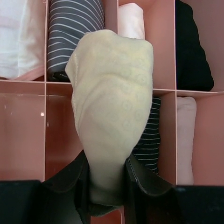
Estimate the camera's range to the black striped roll seen at (148,140). 0.181 m
Can you tell how far the spot at (50,96) is from the camera? 0.200 m
How far away does the spot at (158,155) sit from the point where this was shot? 0.191 m
between the white roll seen at (12,39) and the black underwear roll seen at (193,52) which is further from camera The black underwear roll
farther from camera: the pale tan underwear roll seen at (112,93) or the grey striped roll seen at (75,28)? The grey striped roll
